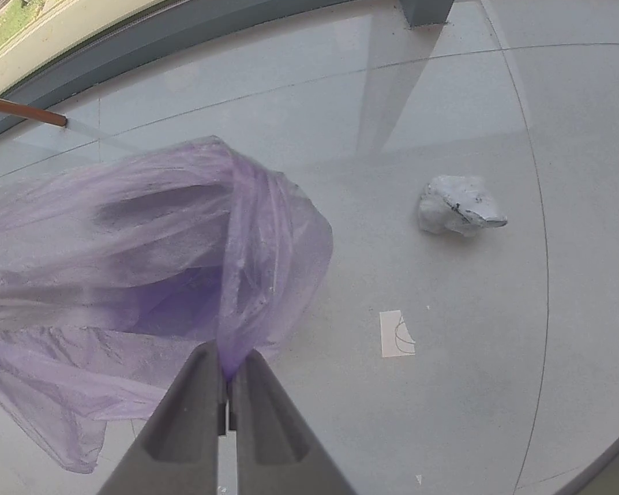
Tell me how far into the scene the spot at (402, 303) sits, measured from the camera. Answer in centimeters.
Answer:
46.1 cm
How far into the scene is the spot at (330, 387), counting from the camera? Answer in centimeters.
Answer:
48.8 cm
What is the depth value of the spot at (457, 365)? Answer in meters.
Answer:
0.460 m
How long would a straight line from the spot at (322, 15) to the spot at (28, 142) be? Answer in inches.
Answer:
30.7 in
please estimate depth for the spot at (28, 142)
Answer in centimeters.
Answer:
52.0 cm
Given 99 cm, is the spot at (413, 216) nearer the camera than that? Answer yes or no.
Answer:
yes
